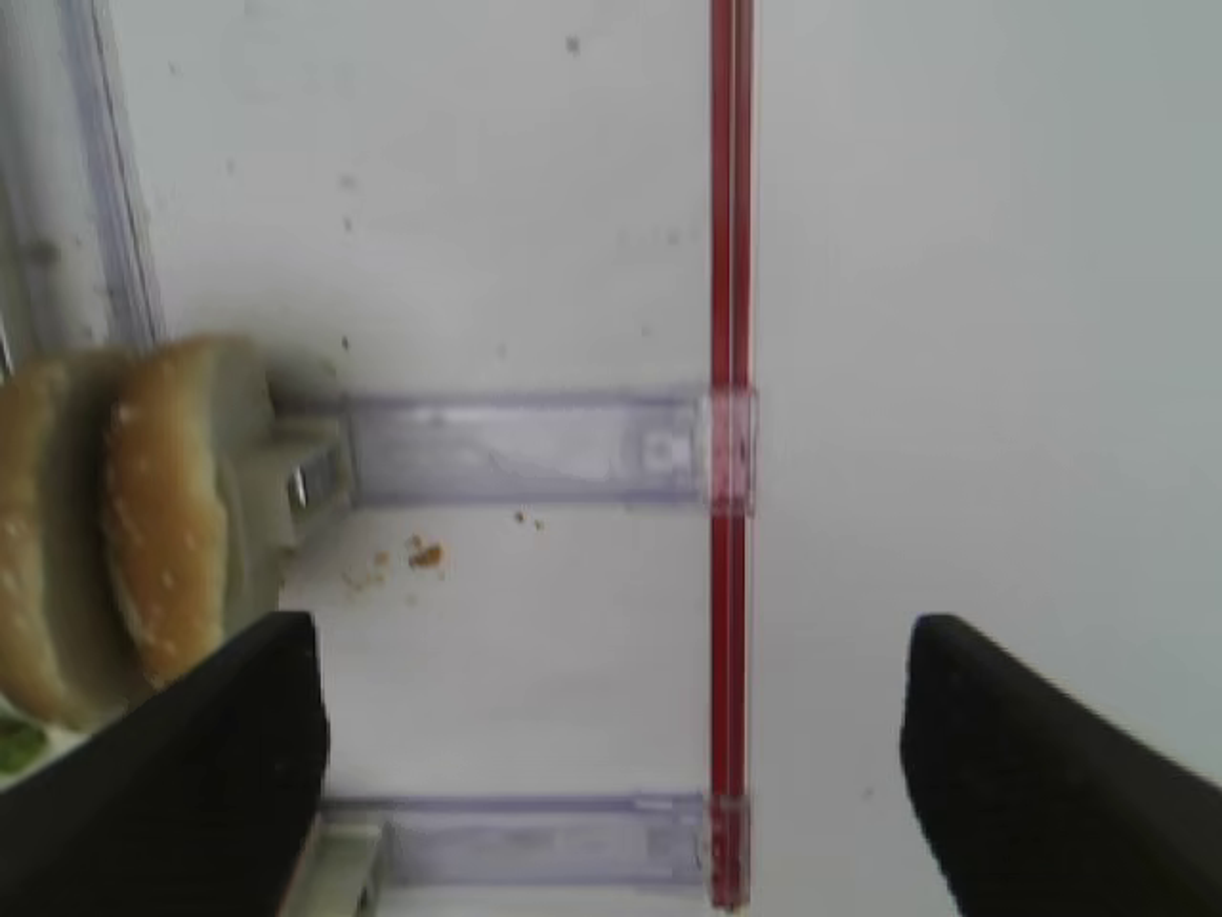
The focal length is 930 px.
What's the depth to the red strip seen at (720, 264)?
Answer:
Close to 24.7 cm.
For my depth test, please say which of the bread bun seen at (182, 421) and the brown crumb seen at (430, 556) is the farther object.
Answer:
The farther one is the brown crumb.
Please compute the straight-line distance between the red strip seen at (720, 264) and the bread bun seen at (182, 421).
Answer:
Somewhere around 13.5 cm.
